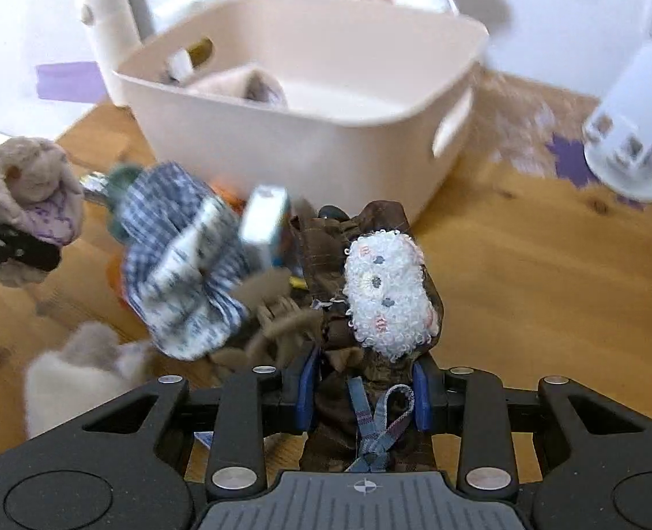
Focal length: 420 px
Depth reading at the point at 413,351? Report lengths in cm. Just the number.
11.5
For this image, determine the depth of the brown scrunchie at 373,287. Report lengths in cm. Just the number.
11.7
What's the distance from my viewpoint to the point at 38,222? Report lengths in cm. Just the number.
21.7
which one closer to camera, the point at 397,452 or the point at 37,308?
point at 397,452
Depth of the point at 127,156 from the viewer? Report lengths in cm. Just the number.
45.6
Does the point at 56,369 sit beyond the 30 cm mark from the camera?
No.
